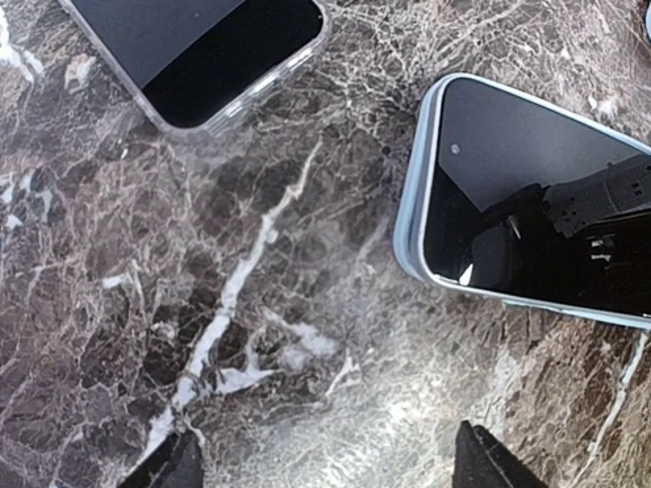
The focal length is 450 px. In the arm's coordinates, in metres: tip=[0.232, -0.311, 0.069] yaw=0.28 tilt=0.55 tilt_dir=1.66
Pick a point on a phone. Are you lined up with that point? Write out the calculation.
Phone: pixel (199, 21)
Spot straight below the gripper: (309, 391)
Error right in the image ≈ -0.038 m
Error up in the image ≈ 0.131 m
Image right, in the arm's axes = (cos(yaw), sin(yaw)) = (cos(0.28), sin(0.28)) = (0.961, 0.276)
Image up, in the arm's axes = (-sin(yaw), cos(yaw)) = (-0.276, 0.961)
Move = error right × image right + error up × image up = -0.038 × (0.961, 0.276) + 0.131 × (-0.276, 0.961) = (-0.073, 0.115) m
New position = tip + move = (0.232, -0.311) + (-0.073, 0.115) = (0.159, -0.196) m
Length of the move = √((-0.073)² + 0.115²) = 0.136 m
Lined up (within 0.02 m)? 0.136 ≥ 0.02, so no
